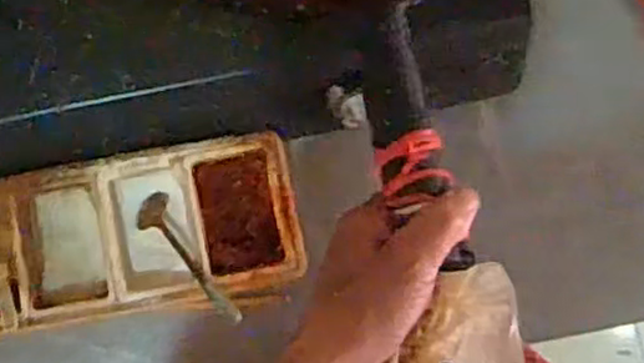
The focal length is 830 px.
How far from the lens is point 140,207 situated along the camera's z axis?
2.333 feet

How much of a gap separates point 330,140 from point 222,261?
0.472ft

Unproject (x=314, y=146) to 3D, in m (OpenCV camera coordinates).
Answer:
(-0.008, -0.032, 0.755)

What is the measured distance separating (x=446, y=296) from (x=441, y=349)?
0.028 m

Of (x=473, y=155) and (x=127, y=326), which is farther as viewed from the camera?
(x=473, y=155)

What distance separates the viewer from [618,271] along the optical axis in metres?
0.792

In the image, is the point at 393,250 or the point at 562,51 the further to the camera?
the point at 562,51

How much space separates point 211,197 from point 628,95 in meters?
0.375

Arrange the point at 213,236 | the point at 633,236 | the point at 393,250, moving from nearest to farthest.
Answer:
the point at 393,250
the point at 213,236
the point at 633,236

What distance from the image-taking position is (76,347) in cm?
71.9

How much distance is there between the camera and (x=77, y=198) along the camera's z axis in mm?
711

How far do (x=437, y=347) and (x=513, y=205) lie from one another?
363 mm

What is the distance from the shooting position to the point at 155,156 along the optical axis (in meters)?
0.677

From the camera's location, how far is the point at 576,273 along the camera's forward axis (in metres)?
0.801

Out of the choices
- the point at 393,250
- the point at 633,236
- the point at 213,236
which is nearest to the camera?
the point at 393,250

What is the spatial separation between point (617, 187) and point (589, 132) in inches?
2.13

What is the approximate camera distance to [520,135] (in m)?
0.792

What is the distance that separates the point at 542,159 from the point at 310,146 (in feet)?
0.704

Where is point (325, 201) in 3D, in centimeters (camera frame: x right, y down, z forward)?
(0.2, 1.7, 75.7)

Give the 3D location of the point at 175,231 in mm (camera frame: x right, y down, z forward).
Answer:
(-124, 42, 696)

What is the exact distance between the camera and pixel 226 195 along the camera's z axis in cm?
71.4

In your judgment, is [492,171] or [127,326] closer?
[127,326]

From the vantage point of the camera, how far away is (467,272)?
467 mm
